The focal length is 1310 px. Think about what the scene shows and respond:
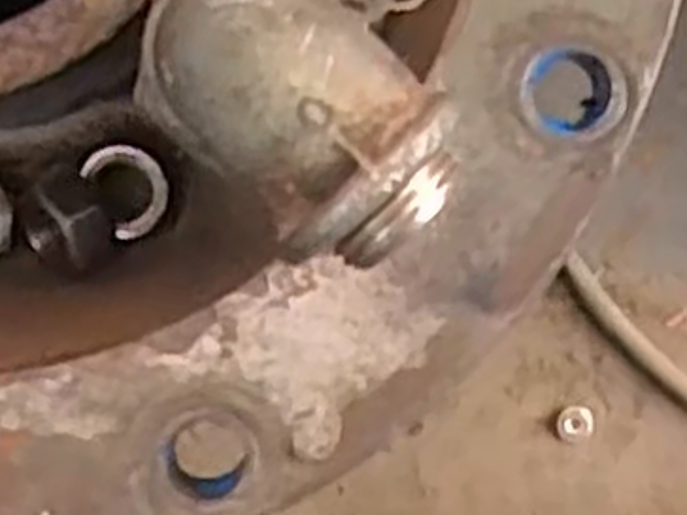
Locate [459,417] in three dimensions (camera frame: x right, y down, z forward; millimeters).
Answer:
(43, 60, 491)

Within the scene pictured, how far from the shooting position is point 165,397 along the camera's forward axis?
0.219m

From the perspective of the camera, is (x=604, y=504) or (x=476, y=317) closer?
(x=476, y=317)

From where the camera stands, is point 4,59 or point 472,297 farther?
point 472,297

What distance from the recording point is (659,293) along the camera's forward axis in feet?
1.600

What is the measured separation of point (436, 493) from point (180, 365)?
28.9 centimetres

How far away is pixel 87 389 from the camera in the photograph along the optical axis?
217 millimetres

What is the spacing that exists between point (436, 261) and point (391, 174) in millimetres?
64

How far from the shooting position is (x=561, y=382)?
489mm

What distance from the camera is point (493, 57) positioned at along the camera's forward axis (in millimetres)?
217

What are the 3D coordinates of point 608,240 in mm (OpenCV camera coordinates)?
(98, -6, 481)

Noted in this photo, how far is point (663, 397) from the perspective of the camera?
49.3 cm

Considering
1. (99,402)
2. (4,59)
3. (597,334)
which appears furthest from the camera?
(597,334)

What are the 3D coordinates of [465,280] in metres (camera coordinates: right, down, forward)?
(0.020, 0.004, 0.218)

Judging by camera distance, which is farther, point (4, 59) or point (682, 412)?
point (682, 412)

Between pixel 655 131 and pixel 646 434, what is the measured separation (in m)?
0.114

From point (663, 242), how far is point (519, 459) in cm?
9.7

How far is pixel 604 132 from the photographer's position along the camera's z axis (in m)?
0.218

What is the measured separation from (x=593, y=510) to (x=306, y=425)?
299 millimetres

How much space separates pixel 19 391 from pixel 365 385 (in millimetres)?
56

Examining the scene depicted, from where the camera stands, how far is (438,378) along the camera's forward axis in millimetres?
219

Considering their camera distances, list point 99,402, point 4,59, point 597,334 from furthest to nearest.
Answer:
point 597,334 → point 99,402 → point 4,59

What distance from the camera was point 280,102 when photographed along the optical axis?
0.519 feet
